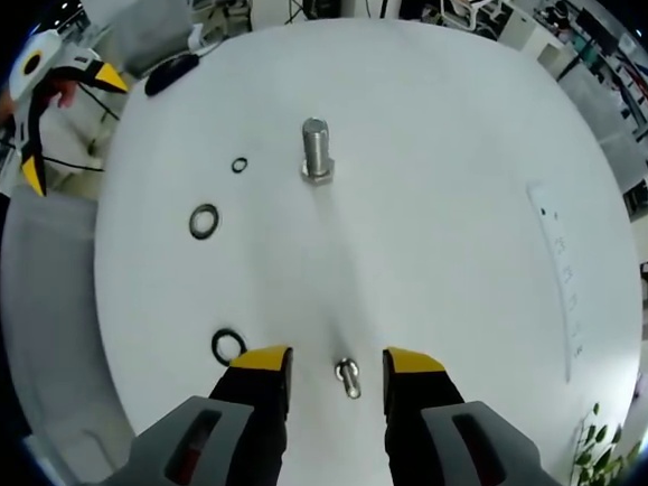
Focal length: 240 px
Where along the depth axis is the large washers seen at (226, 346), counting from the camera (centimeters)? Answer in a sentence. The z-distance from the camera to the large washers seen at (226, 346) is 17.8 centimetres.
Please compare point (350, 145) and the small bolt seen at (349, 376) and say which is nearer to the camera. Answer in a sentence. Between point (350, 145) and the small bolt seen at (349, 376), the one closer to the camera is the small bolt seen at (349, 376).
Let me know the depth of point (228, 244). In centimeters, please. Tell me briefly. In camera coordinates, point (228, 244) has a depth of 20.1 centimetres.
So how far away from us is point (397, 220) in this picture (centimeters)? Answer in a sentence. The distance between the camera and point (397, 220) comes out to 20.6 centimetres.
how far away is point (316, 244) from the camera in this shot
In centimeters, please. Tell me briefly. Point (316, 244) is at a depth of 20.1 centimetres.
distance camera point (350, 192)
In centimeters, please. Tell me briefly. The range from the camera to point (350, 192) is 21.3 centimetres.
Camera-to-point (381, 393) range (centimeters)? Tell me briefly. The z-distance from the camera to point (381, 393) is 16.8 centimetres.
